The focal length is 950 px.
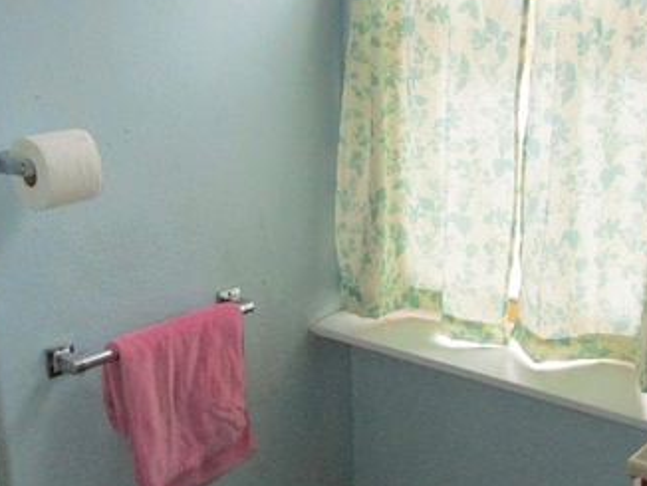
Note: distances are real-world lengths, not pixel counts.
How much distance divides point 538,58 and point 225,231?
2.42 ft

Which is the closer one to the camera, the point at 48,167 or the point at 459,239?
the point at 48,167

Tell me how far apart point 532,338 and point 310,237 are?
1.86 ft

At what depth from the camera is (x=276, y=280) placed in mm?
2167

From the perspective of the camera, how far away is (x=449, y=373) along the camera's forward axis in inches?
86.1

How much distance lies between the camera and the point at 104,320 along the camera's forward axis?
1.81 metres

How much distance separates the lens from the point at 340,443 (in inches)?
96.3

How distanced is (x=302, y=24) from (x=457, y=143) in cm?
44

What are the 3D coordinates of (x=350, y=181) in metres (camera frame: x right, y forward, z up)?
(0.06, 2.20, 0.14)

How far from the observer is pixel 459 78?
2039 millimetres

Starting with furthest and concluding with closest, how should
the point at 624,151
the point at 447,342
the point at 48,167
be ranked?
the point at 447,342 → the point at 624,151 → the point at 48,167

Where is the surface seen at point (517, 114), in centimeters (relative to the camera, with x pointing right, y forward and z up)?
(40, 197, 27)

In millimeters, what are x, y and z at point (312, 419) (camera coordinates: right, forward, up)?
(-27, 2341, -438)

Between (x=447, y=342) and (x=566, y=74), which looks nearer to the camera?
(x=566, y=74)

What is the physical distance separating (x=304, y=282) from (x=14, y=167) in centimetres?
88

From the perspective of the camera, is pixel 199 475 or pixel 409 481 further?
pixel 409 481

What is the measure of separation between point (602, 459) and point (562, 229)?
51 centimetres

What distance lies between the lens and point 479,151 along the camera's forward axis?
6.72ft

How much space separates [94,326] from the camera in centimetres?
179

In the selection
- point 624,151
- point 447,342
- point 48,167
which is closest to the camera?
point 48,167

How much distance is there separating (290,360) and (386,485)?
18.4 inches

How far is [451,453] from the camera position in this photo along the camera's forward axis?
2281 mm

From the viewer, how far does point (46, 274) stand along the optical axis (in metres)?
1.69
